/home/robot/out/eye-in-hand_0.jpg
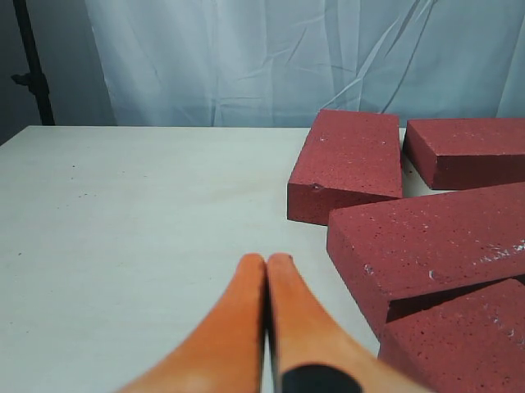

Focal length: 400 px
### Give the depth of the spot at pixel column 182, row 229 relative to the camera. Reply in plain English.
From the lens, the spot at pixel column 182, row 229 is about 44.6cm away.

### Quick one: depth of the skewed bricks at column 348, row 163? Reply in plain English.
The image puts the skewed bricks at column 348, row 163 at a depth of 47.5cm.

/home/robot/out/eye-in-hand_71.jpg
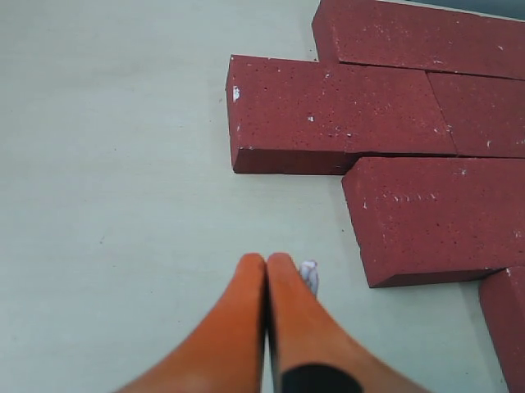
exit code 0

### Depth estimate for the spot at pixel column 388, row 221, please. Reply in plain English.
The spot at pixel column 388, row 221 lies at roughly 37.4cm from the camera.

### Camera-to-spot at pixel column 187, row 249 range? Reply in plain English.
From where the picture was taken, the spot at pixel column 187, row 249 is about 36.9cm away.

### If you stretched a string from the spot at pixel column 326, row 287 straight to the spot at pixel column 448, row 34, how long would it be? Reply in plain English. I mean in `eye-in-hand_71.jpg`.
The distance separating the spot at pixel column 326, row 287 and the spot at pixel column 448, row 34 is roughly 38.8cm.

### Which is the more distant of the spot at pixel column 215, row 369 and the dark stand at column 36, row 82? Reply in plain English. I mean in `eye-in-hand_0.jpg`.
Given the spot at pixel column 215, row 369 and the dark stand at column 36, row 82, the farther one from the lens is the dark stand at column 36, row 82.

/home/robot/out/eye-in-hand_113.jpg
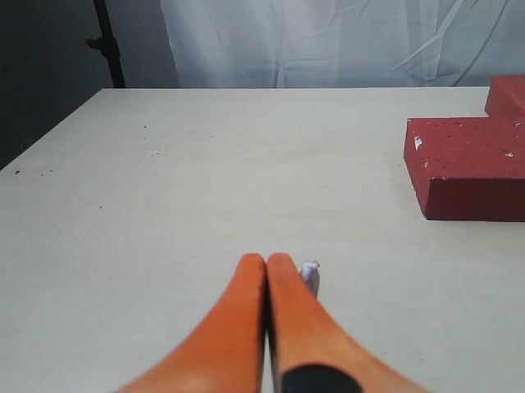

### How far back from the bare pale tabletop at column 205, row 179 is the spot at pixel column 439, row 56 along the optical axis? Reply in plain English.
Seen from the camera, the spot at pixel column 439, row 56 lies further off than the bare pale tabletop at column 205, row 179 by about 18.4cm.

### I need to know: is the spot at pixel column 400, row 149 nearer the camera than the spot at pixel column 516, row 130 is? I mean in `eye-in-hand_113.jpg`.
No.

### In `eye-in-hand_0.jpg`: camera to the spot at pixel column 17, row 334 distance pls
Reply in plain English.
The spot at pixel column 17, row 334 lies at roughly 32.8cm from the camera.

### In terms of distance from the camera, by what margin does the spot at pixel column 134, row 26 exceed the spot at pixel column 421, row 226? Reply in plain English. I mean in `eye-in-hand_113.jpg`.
From the camera, the spot at pixel column 134, row 26 is more distant than the spot at pixel column 421, row 226 by 33.4cm.

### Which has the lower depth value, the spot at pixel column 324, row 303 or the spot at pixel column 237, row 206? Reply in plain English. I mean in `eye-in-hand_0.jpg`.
In the comparison between the spot at pixel column 324, row 303 and the spot at pixel column 237, row 206, the closer to the camera is the spot at pixel column 324, row 303.

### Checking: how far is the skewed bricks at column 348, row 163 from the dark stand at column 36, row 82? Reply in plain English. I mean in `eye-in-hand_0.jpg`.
The vector from the skewed bricks at column 348, row 163 to the dark stand at column 36, row 82 has a length of 57.5cm.

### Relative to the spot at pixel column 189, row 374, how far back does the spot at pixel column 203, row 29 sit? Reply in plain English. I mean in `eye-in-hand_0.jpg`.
The distance from the camera to the spot at pixel column 203, row 29 minus the distance to the spot at pixel column 189, row 374 comes out to 59.8cm.

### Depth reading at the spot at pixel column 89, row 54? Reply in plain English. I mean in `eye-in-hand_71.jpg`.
In camera coordinates, the spot at pixel column 89, row 54 has a depth of 45.2cm.

